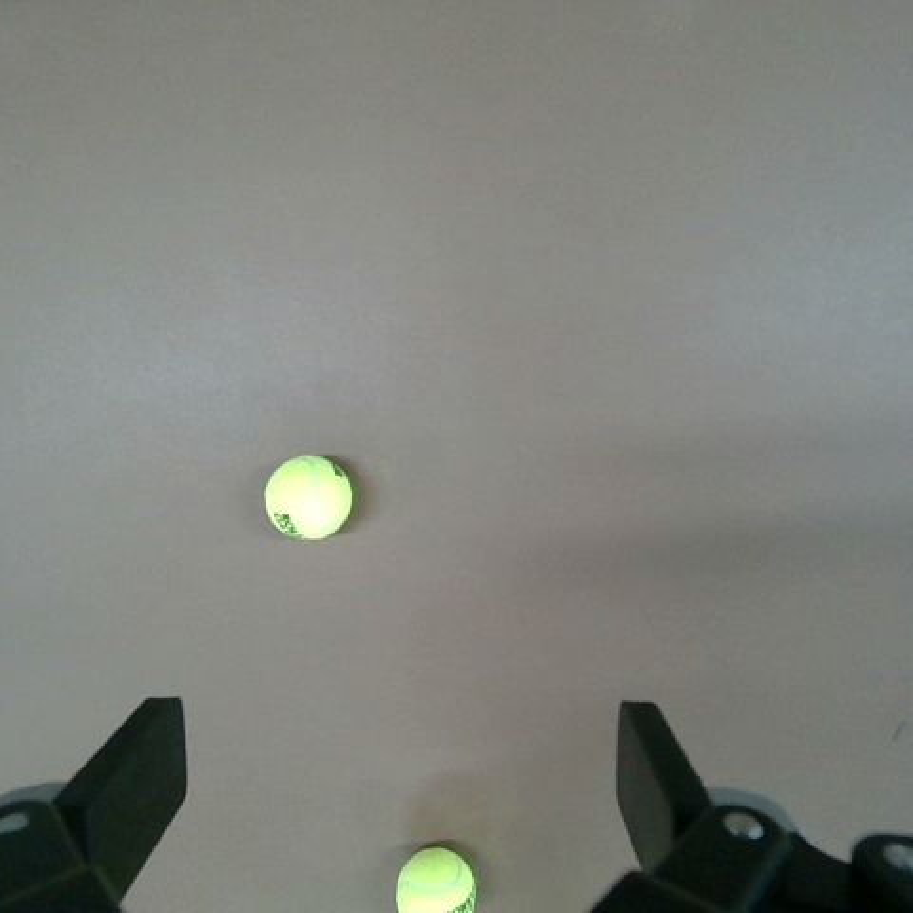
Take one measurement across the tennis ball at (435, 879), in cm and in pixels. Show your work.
True span: about 6.7 cm
Endpoints: (396, 879), (474, 879)
Span in the image = 474 - 396 = 78 px
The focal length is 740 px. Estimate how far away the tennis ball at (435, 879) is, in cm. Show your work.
Depth = focal length * true span / span in the image = 740 * 6.7 / 78 = 63.6 cm
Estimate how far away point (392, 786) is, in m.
0.659
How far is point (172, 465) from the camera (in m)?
0.631
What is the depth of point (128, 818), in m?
0.126
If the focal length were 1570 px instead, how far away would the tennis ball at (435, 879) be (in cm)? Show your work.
Depth = focal length * true span / span in the image = 1570 * 6.7 / 78 = 134.9 cm
